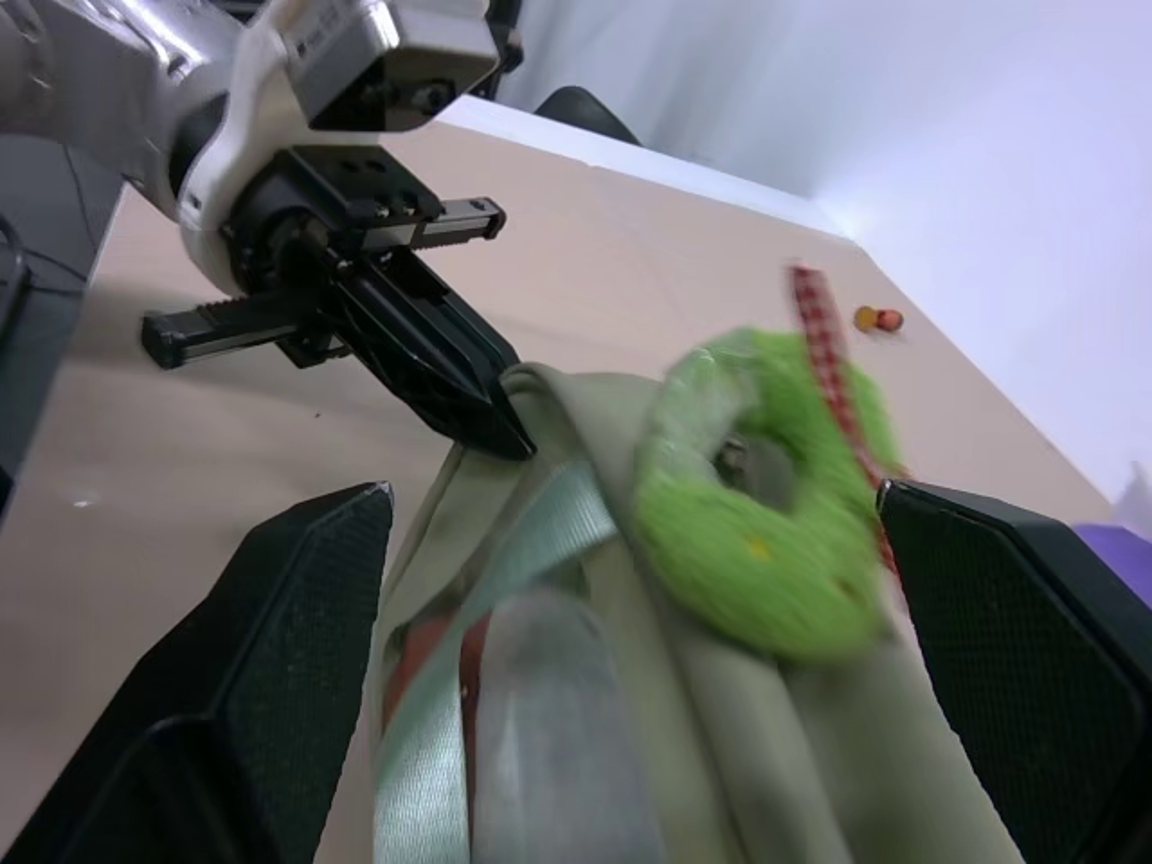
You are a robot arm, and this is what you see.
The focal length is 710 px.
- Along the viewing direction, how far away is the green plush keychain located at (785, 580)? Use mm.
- 120 millimeters or so.
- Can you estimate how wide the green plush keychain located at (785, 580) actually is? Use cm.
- I'd put it at 4 centimeters.
